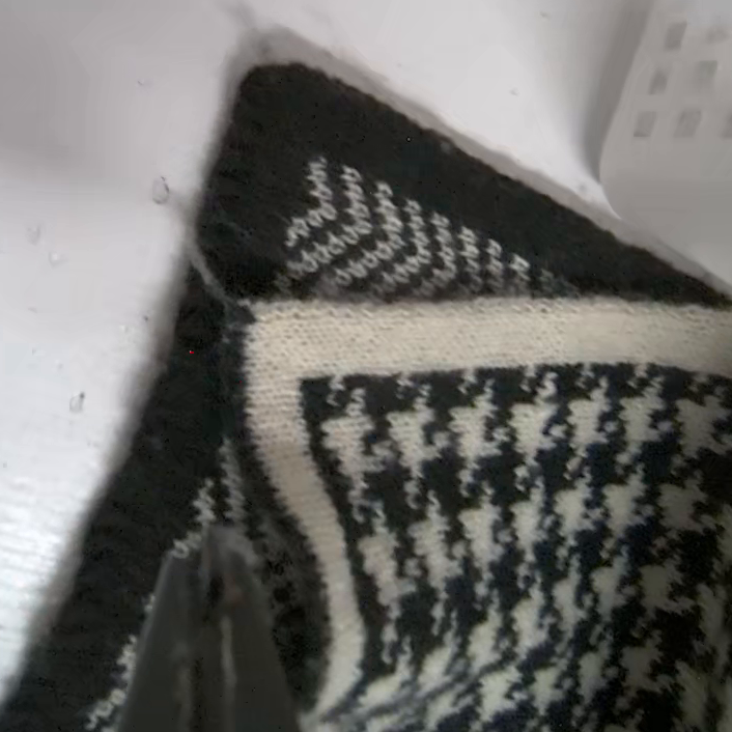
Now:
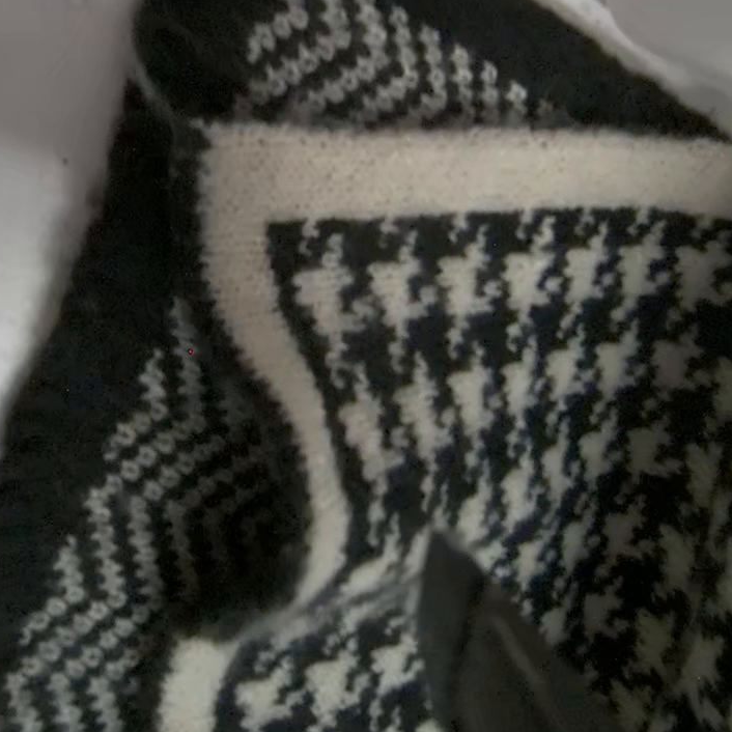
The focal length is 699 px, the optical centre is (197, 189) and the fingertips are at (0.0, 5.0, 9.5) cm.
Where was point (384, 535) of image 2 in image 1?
[396, 654]
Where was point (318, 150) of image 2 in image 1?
[343, 320]
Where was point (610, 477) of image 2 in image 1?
[625, 610]
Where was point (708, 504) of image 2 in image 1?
[716, 644]
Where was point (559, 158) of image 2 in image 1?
[558, 322]
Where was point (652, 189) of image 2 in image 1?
[649, 347]
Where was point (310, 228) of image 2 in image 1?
[337, 383]
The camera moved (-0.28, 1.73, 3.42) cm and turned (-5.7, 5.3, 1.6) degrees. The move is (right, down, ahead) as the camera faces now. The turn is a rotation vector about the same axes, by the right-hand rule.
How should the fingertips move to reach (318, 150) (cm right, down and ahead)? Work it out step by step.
Match in image 1: (343, 320)
Lens distortion: small, but non-square pixels can throw off triangulation
Depth ≈ 13.0 cm
Right of the camera = (x - centre x) * depth / focal length = (318 - 197) * 13.0 / 699 = 2.3 cm
Down from the camera = (y - centre y) * depth / focal length = (150 - 189) * 13.0 / 699 = -0.7 cm
From the fingertips = (right, down, depth) - fingertips = (2.3, -0.7, 13.0) - (0.0, 5.0, 9.5) = (2.3, -5.7, 3.5) cm
Is that point where the fingertips would close? no
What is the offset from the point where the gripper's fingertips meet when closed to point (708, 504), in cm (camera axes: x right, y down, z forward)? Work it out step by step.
Match in image 1: (716, 644)
Lens distortion: small
Without the rotation = (716, 644) rotated by (5.7, -5.3, -1.6) degrees = (608, 516)
Parallax in x = 608 - 708 = -100 px
Pixels from centre = 608 - 197 = 411 px
Depth = (focal length * move right - pixels from centre * move ahead) / parallax = (699 * (-0.28) - 411 * 3.42) / (-100) = (-195.72 - 1405.62) / (-100) = -1601.34 / (-100) = 16.0 cm
Right of the camera ≈ 11.7 cm
Down from the camera ≈ 6.8 cm
From the fingertips = (right, down, depth) - fingertips = (11.7, 6.8, 16.0) - (0.0, 5.0, 9.5) = (11.7, 1.8, 6.5) cm
Is that point where the fingertips would close? no
